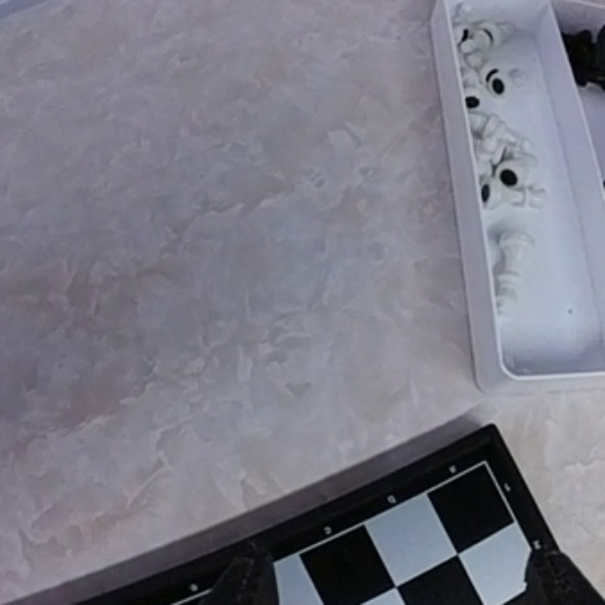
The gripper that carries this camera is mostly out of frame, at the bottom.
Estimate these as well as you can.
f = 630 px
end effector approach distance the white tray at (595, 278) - 9.8 inches.
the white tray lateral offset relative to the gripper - Right by 4.5 inches.
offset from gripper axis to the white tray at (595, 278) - Right by 4.5 inches and down by 2.8 inches.
